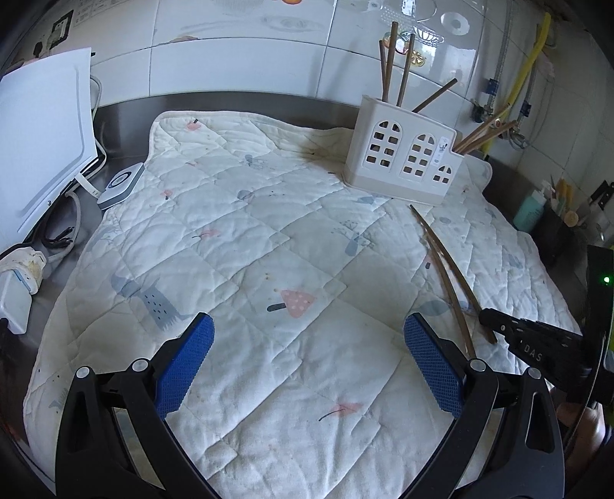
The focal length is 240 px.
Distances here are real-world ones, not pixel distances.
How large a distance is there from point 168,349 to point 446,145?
407 mm

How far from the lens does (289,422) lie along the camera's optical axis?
0.381 ft

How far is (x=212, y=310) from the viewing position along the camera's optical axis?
0.165 metres

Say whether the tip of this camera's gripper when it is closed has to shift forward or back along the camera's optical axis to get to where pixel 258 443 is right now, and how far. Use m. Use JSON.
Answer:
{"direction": "back", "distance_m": 0.028}

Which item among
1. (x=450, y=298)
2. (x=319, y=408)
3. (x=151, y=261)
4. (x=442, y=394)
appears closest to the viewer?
(x=442, y=394)

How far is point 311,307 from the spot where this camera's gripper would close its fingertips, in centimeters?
5.6

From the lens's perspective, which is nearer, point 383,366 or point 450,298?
point 383,366

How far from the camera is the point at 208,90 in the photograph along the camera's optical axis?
1.105ft

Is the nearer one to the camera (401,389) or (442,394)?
(442,394)

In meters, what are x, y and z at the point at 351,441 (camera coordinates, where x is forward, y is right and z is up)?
(0.111, 0.027, -0.123)

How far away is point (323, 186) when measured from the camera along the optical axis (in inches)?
13.40

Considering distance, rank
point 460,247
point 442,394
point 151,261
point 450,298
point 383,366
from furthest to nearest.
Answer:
point 460,247, point 450,298, point 151,261, point 383,366, point 442,394

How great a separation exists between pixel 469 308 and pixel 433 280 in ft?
0.179

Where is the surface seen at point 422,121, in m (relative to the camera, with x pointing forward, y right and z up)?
(0.277, 0.163, 0.182)

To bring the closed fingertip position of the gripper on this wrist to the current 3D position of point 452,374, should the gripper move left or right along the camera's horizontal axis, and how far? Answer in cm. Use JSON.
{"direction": "right", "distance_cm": 4.9}

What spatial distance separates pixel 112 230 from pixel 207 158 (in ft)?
0.683

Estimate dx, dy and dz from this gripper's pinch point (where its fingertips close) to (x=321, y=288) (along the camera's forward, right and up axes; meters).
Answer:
(0.071, 0.011, 0.000)

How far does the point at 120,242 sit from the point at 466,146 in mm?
511

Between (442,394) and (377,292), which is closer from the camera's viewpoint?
(442,394)

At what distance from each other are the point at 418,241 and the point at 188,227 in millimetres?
274

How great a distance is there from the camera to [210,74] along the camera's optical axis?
316 millimetres

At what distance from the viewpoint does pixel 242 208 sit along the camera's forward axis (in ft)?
0.876

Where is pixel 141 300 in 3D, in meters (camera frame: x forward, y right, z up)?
(0.153, -0.136, -0.042)

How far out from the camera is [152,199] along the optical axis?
0.822 ft

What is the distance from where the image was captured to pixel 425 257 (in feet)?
0.854

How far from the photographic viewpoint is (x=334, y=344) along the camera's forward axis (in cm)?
16.5
